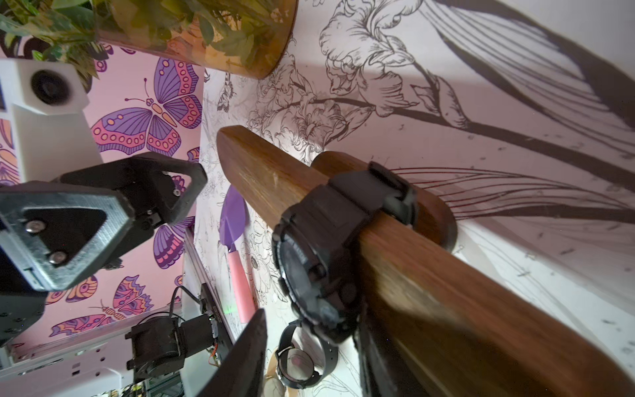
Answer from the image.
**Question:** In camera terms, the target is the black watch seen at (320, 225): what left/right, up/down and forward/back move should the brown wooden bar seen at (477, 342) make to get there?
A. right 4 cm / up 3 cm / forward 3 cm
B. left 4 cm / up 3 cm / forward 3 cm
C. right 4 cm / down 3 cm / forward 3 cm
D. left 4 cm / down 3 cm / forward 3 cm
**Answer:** B. left 4 cm / up 3 cm / forward 3 cm

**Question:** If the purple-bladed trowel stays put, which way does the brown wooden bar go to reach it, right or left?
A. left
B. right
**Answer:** A. left

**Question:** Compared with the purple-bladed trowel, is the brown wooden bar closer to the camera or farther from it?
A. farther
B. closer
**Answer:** B. closer

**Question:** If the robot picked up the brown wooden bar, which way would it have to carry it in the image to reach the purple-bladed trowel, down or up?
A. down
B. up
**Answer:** B. up

